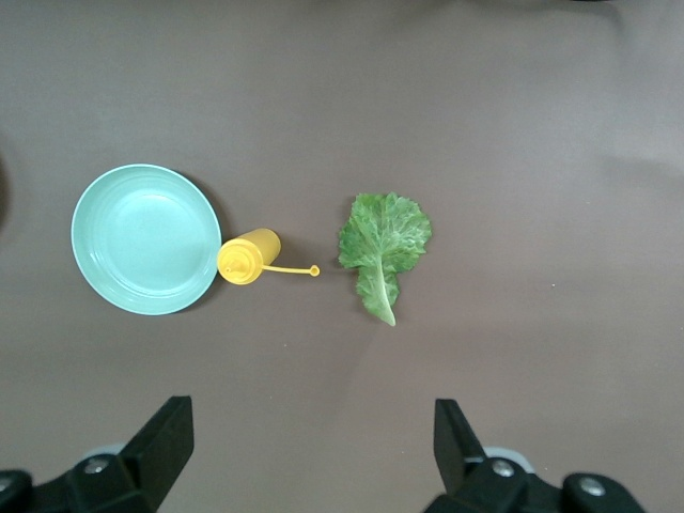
To slide the lettuce leaf toward the yellow squeeze bottle at [248, 255], which way do I push it, right or left, from the camera's view? -> left
Sweeping your eyes across this photo in one direction, from which side, left or right, should you start so that the lettuce leaf is seen before the yellow squeeze bottle at [248, 255]? -> right
